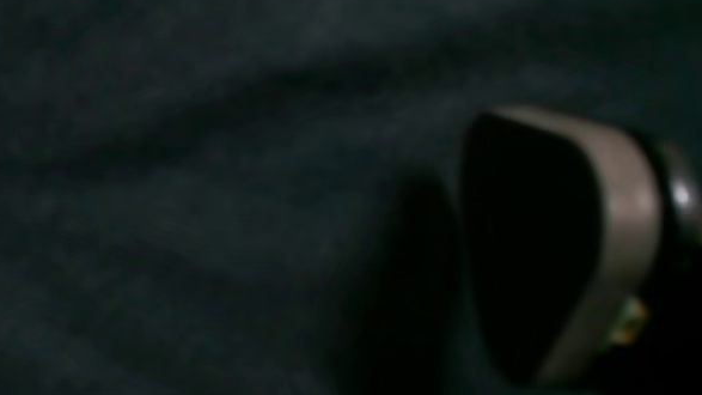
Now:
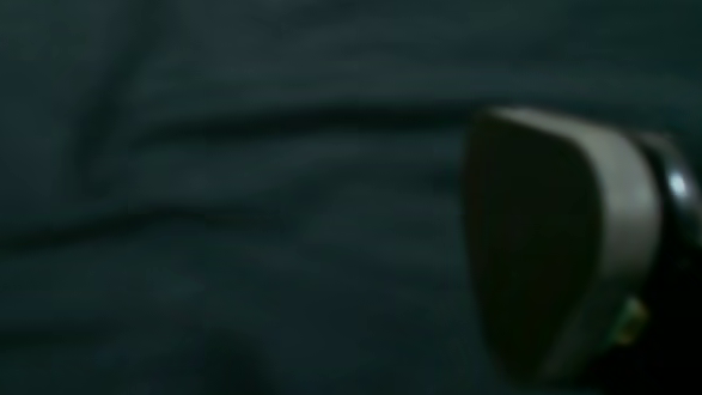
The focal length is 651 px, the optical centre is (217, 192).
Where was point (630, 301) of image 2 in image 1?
on the gripper
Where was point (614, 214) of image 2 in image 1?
on the gripper
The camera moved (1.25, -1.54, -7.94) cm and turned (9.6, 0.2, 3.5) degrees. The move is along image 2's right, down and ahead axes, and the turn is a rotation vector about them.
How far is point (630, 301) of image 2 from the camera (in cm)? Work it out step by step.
In image 1: it moves with the camera, so can't triangulate
Depth ≈ 6.6 cm
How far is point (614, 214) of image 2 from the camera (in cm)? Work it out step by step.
In image 1: it moves with the camera, so can't triangulate
Depth ≈ 6.2 cm
